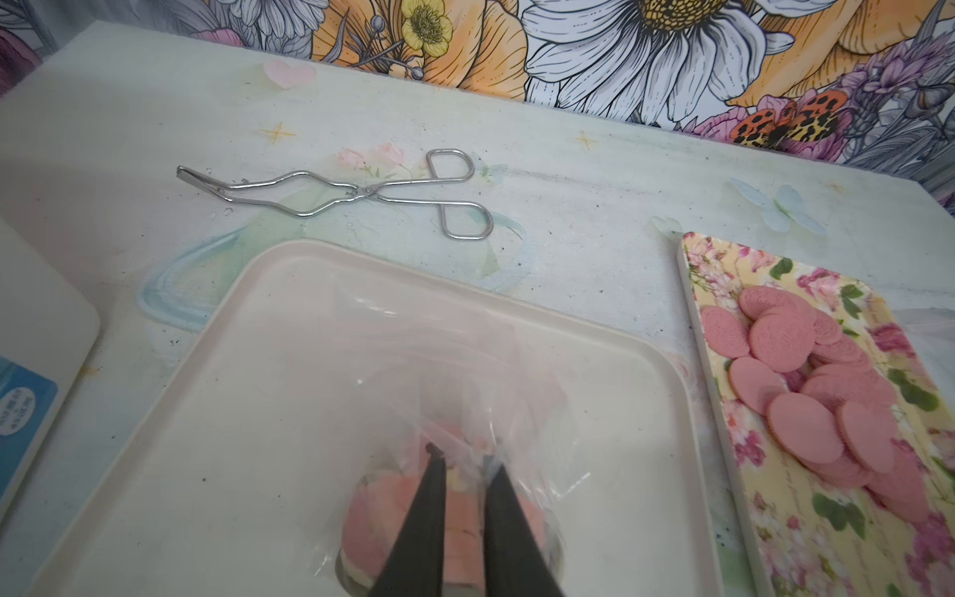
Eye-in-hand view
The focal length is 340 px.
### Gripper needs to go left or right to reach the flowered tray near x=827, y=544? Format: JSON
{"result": "right"}

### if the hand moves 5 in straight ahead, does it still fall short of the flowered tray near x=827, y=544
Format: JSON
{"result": false}

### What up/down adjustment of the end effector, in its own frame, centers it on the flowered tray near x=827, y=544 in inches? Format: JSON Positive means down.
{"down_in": 5.4}

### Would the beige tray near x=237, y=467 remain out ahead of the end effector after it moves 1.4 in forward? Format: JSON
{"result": true}

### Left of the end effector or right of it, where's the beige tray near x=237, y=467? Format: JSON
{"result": "left"}

